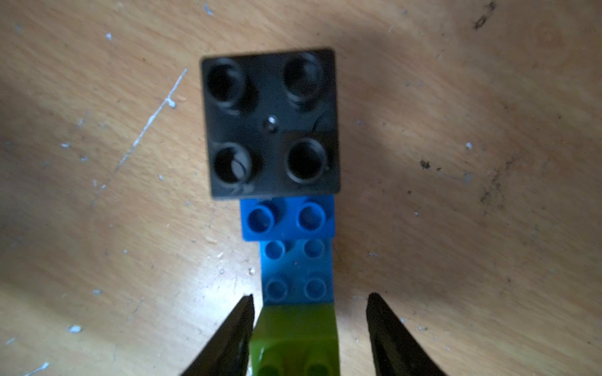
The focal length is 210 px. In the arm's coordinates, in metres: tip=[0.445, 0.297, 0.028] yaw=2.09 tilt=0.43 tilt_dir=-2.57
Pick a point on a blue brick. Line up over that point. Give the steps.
Blue brick: pixel (295, 261)
Spot straight below the gripper: (305, 306)
Error right in the picture ≈ -0.003 m
Error up in the picture ≈ 0.023 m
Picture right, in the arm's axes = (cos(yaw), sin(yaw)) = (cos(2.09), sin(2.09)) = (-0.496, 0.868)
Picture up, in the arm's axes = (-sin(yaw), cos(yaw)) = (-0.868, -0.496)
Move = error right × picture right + error up × picture up = -0.003 × (-0.496, 0.868) + 0.023 × (-0.868, -0.496) = (-0.018, -0.014) m
Goal = tip + move = (0.445, 0.297) + (-0.018, -0.014) = (0.427, 0.283) m
Length of the move = √((-0.018)² + (-0.014)²) = 0.023 m
Lined up before moving (within 0.02 m)? 0.023 ≥ 0.02, so no
